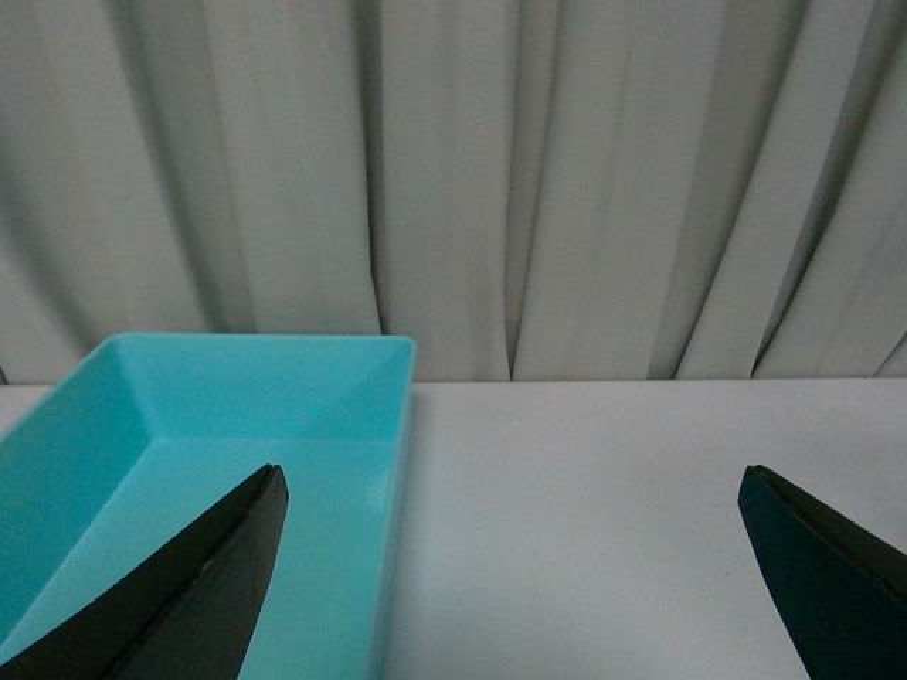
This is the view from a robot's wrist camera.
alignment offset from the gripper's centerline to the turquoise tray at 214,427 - left by 21 centimeters and down by 23 centimeters
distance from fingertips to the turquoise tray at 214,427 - 44 centimeters
